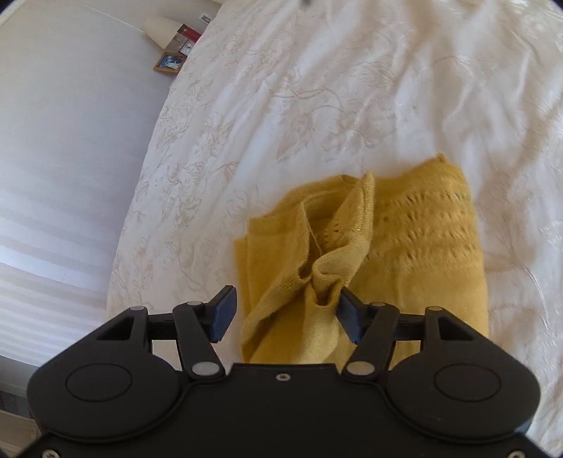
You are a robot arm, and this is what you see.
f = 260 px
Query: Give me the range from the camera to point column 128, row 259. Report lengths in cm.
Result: 52 centimeters.
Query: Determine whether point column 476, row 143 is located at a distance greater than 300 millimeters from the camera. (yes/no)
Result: No.
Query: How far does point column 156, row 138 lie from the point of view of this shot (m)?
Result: 0.65 meters.
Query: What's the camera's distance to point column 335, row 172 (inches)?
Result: 9 inches.
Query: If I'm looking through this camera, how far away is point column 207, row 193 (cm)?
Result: 38 centimeters.
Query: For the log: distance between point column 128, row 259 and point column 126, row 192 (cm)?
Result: 91 centimeters.
